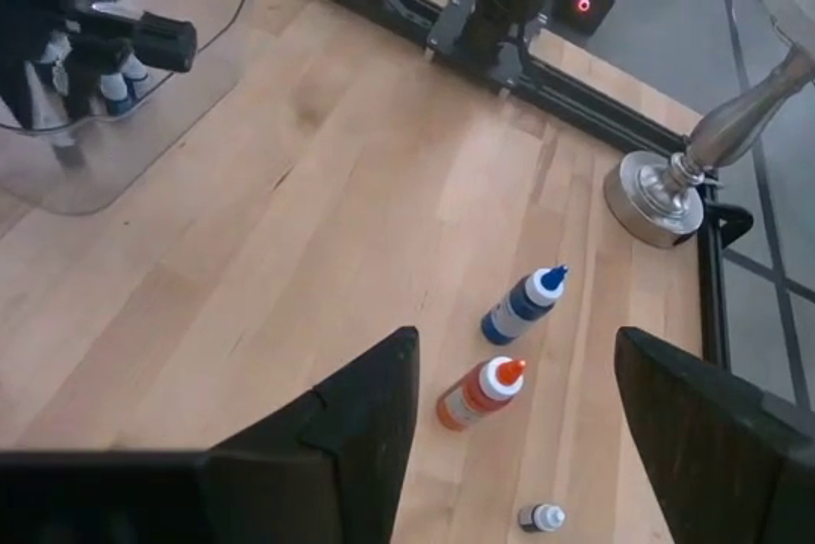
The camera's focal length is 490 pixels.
<question>On a centred gripper, which side is a bumper pad against the tiny dark food coloring bottle at (542, 519) least needed, left or right?</question>
<answer>Left.</answer>
<question>If the gripper's shell got scuffed by the blue bottle at (535, 293), which side, left or right in the camera's view, would the scuff least likely be on?</question>
<answer>Left.</answer>
<question>If the photo is trimmed a little at a time from the bottom, which of the blue bottle at (535, 293) or the tiny dark food coloring bottle at (542, 519) gets cut off first?</question>
<answer>The tiny dark food coloring bottle.</answer>
<question>Would the blue bottle at (535, 293) be on the right or left hand side of a person facing the camera head-on?</question>
<answer>Left.</answer>
